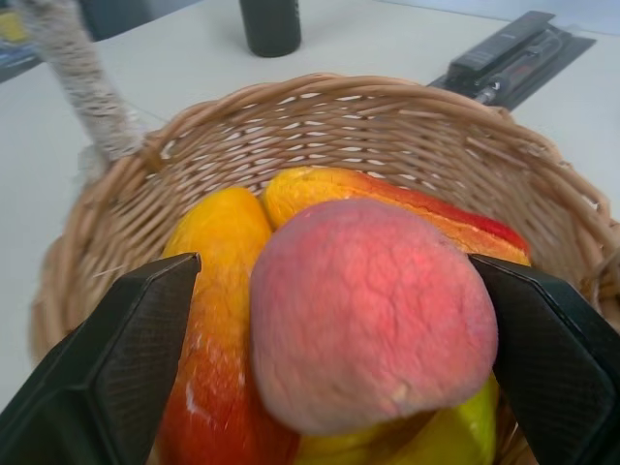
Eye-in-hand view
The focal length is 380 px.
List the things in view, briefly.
Gripper fingers, pinkish round fruit, red and yellow produce, basket, pale table, dark cylinder, black device
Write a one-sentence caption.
A gripper holds a pinkish-red round fruit above a basket of red and yellow produce.
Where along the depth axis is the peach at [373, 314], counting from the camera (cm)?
7.4 centimetres.
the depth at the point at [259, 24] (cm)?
45.2 centimetres.
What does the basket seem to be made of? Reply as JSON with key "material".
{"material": "wicker"}
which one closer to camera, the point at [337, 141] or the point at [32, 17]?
The point at [32, 17].
